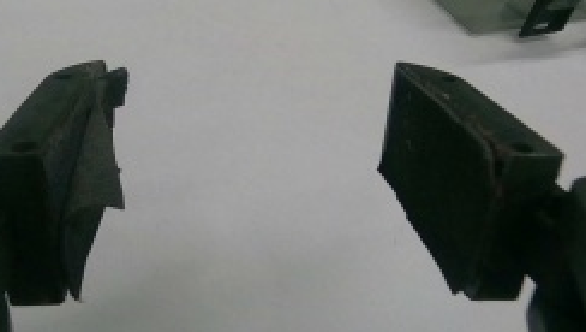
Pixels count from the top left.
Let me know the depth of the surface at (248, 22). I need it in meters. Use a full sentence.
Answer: From the lens, the surface at (248, 22) is about 0.241 m away.
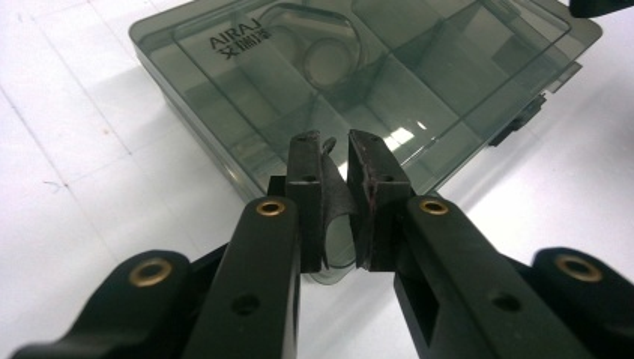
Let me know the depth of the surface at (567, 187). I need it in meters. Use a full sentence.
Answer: From the lens, the surface at (567, 187) is about 0.207 m away.
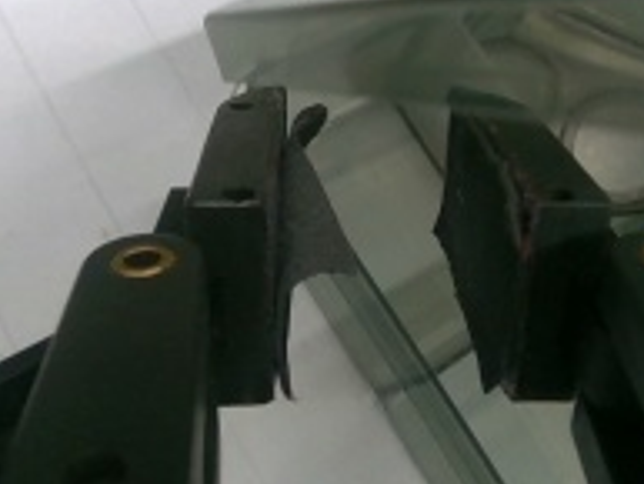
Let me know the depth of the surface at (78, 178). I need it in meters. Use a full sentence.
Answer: From the lens, the surface at (78, 178) is about 0.166 m away.
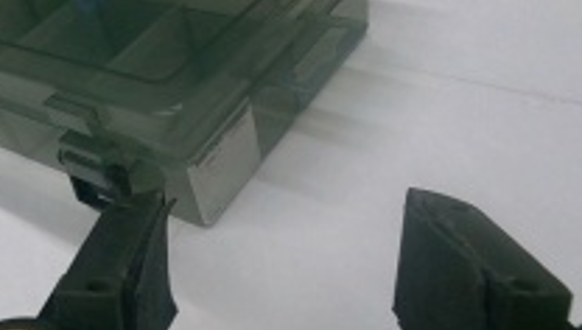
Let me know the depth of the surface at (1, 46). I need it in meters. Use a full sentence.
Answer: From the lens, the surface at (1, 46) is about 0.212 m away.
